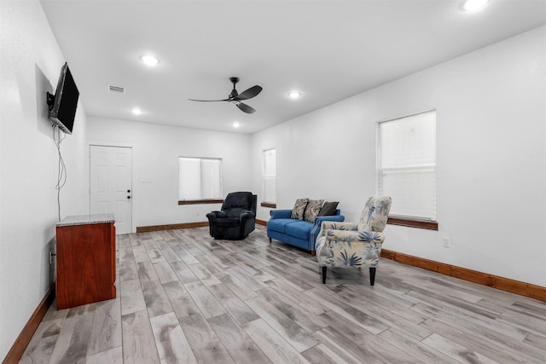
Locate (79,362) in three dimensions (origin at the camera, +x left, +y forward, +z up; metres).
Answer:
(1.24, 1.67, -1.16)

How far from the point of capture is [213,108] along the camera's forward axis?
5109 mm

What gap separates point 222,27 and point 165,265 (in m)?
3.07

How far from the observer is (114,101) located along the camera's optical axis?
15.4 ft

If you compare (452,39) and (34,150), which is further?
(452,39)

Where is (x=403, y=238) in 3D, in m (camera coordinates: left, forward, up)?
(-1.87, 3.72, -0.80)

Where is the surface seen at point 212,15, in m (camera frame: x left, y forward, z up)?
(0.55, 2.37, 1.51)

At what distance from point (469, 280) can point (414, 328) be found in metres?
1.52

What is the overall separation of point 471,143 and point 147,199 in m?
6.25

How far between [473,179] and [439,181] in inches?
14.4

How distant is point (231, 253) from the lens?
13.9 ft

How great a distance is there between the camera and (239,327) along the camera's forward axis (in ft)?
6.79

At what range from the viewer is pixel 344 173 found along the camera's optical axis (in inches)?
182

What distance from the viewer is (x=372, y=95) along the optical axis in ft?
13.6

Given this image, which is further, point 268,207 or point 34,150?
point 268,207

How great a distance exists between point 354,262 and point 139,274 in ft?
8.67

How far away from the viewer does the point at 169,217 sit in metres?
6.45

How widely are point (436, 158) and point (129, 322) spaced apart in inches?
150

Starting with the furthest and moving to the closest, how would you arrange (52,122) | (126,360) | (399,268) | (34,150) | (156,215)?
(156,215), (399,268), (52,122), (34,150), (126,360)

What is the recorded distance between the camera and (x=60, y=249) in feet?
7.79

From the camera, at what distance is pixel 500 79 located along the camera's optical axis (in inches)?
111

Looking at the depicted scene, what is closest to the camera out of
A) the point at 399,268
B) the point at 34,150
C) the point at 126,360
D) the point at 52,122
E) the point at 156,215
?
the point at 126,360
